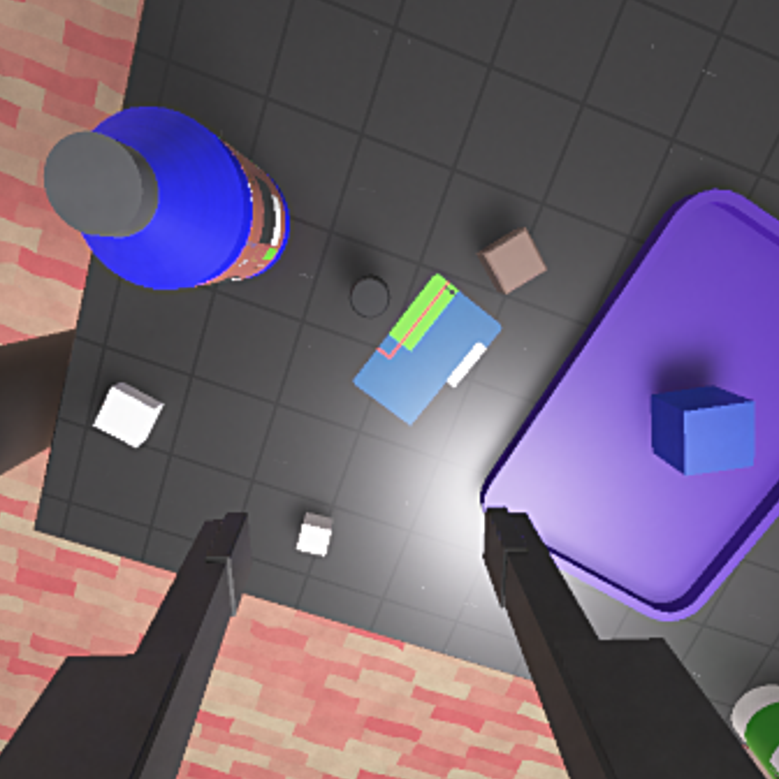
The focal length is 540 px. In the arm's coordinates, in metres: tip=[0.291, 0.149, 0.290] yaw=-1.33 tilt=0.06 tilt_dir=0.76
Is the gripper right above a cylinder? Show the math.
Cylinder: pixel (369, 297)
Spot straight below the gripper: (375, 375)
Gap right in the picture: about -0.002 m
Gap up in the picture: about 0.052 m
Picture right, in the arm's axes = (cos(yaw), sin(yaw)) = (cos(-1.33), sin(-1.33)) = (0.238, -0.971)
Picture up, in the arm's axes = (-sin(yaw), cos(yaw)) = (0.971, 0.238)
Move = gap right * picture right + gap up * picture up = -0.002 * (0.238, -0.971) + 0.052 * (0.971, 0.238) = (0.050, 0.014) m
Goal = tip + move = (0.291, 0.149) + (0.050, 0.014) = (0.341, 0.163) m
Length of the move = sqrt(0.050^2 + 0.014^2) = 0.052 m
Lined up (within 0.02 m)? 0.052 >= 0.02, so no
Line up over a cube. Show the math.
Cube: pixel (511, 260)
Spot straight below the gripper: (375, 375)
Gap right in the picture: about 0.077 m
Gap up in the picture: about 0.071 m
Picture right, in the arm's axes = (cos(yaw), sin(yaw)) = (cos(-1.33), sin(-1.33)) = (0.238, -0.971)
Picture up, in the arm's axes = (-sin(yaw), cos(yaw)) = (0.971, 0.238)
Move = gap right * picture right + gap up * picture up = 0.077 * (0.238, -0.971) + 0.071 * (0.971, 0.238) = (0.087, -0.058) m
Goal = tip + move = (0.291, 0.149) + (0.087, -0.058) = (0.378, 0.091) m
Length of the move = sqrt(0.087^2 + (-0.058)^2) = 0.105 m
Lined up already (within 0.02 m)? 0.105 >= 0.02, so no
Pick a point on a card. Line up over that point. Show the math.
Card: pixel (427, 353)
Spot straight below the gripper: (375, 375)
Gap right in the picture: about 0.033 m
Gap up in the picture: about 0.014 m
Picture right, in the arm's axes = (cos(yaw), sin(yaw)) = (cos(-1.33), sin(-1.33)) = (0.238, -0.971)
Picture up, in the arm's axes = (-sin(yaw), cos(yaw)) = (0.971, 0.238)
Move = gap right * picture right + gap up * picture up = 0.033 * (0.238, -0.971) + 0.014 * (0.971, 0.238) = (0.021, -0.029) m
Goal = tip + move = (0.291, 0.149) + (0.021, -0.029) = (0.312, 0.120) m
Length of the move = sqrt(0.021^2 + (-0.029)^2) = 0.036 m
Lined up already (within 0.02 m)? 0.036 >= 0.02, so no
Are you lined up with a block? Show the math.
Block: pixel (128, 413)
Spot straight below the gripper: (375, 375)
Gap right in the picture: about -0.154 m
Gap up in the picture: about -0.019 m
Picture right, in the arm's axes = (cos(yaw), sin(yaw)) = (cos(-1.33), sin(-1.33)) = (0.238, -0.971)
Picture up, in the arm's axes = (-sin(yaw), cos(yaw)) = (0.971, 0.238)
Move = gap right * picture right + gap up * picture up = -0.154 * (0.238, -0.971) + (-0.019) * (0.971, 0.238) = (-0.055, 0.145) m
Goal = tip + move = (0.291, 0.149) + (-0.055, 0.145) = (0.236, 0.294) m
Length of the move = sqrt((-0.055)^2 + 0.145^2) = 0.155 m
Lined up (within 0.02 m)? 0.155 >= 0.02, so no
